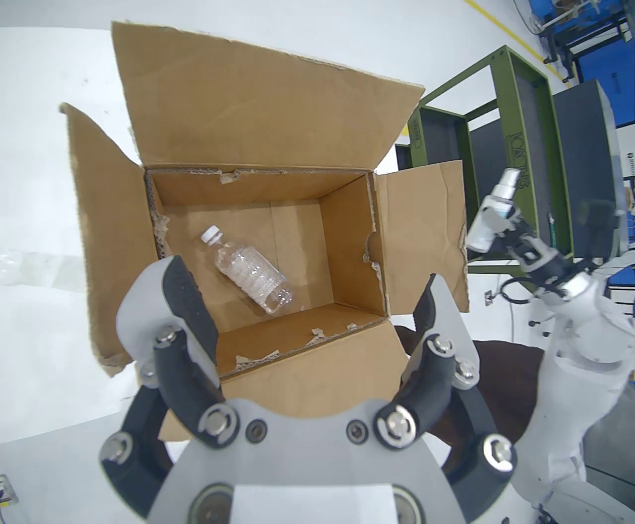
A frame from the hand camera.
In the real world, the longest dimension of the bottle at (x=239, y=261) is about 18.8 cm.
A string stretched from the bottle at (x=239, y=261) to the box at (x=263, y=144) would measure 19.8 cm.
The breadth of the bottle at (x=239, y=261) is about 6.6 cm.
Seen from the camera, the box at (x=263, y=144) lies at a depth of 25.9 cm.
